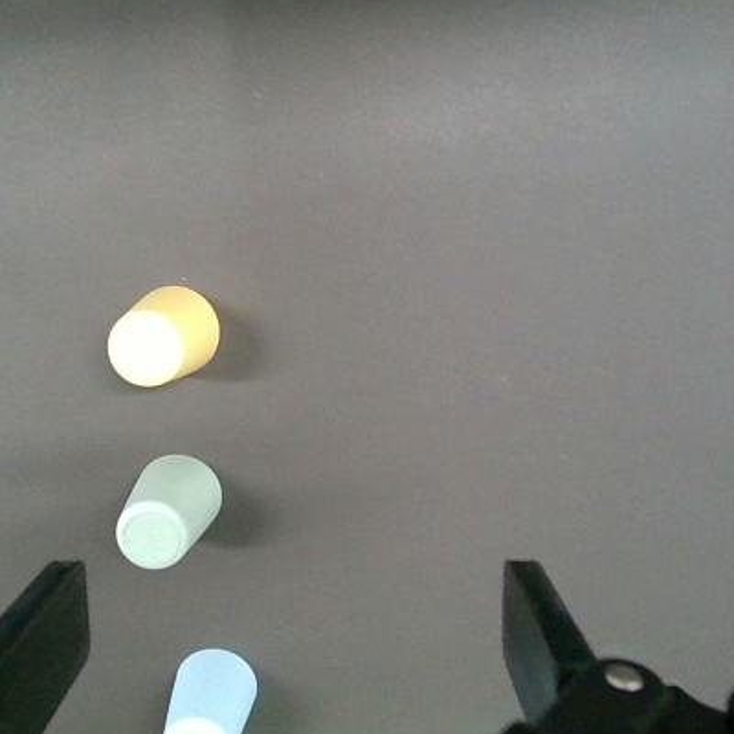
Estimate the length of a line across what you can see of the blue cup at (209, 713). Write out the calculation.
Actual span ≈ 6.5 cm
Edges: (170, 704), (244, 722)
Apparent span = √((244 − 170)² + (722 − 704)²) = 76 px
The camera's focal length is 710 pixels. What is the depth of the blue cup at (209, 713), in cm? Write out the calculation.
Depth = focal length × actual span ÷ apparent span = 710 × 6.5 ÷ 76 = 60.7 cm
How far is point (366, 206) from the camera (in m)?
0.575
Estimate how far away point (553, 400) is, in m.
0.599
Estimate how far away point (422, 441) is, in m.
0.609
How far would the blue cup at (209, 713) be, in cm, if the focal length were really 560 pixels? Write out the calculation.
Depth = focal length × actual span ÷ apparent span = 560 × 6.5 ÷ 76 = 47.9 cm
